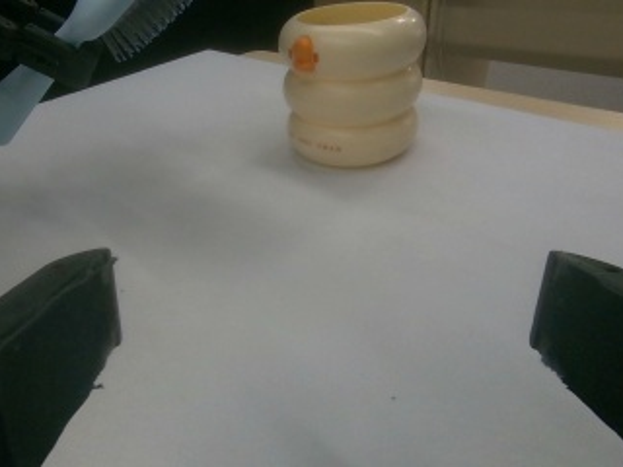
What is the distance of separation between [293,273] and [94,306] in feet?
0.539

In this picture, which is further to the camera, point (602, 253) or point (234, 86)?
point (234, 86)

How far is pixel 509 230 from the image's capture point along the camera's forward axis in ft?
0.845

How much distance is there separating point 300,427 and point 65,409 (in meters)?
0.113

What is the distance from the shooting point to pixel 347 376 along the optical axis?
18.1 cm

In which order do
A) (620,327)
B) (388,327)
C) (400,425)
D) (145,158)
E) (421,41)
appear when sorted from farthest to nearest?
(145,158) > (421,41) > (388,327) > (400,425) > (620,327)

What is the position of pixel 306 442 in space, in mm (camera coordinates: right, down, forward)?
(-2, 78, 158)

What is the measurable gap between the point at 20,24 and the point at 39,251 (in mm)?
143

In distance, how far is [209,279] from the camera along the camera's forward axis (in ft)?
0.765

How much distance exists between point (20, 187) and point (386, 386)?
1.063 feet

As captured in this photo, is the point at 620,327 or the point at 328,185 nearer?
the point at 620,327

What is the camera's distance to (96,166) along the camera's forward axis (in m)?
0.352

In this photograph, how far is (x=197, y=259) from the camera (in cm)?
24.7

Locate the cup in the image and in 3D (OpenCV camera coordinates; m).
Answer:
[351,82], at (0.026, -0.101, 0.285)

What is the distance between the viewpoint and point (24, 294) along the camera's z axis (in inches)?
2.53

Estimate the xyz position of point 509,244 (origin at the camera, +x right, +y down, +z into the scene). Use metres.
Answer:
(0.112, 0.006, 0.248)

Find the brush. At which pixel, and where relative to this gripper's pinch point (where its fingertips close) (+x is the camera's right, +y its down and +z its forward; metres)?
(32, 78), offset (-0.179, -0.105, 0.144)

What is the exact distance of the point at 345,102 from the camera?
0.948ft

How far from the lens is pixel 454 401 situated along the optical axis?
17.0 cm
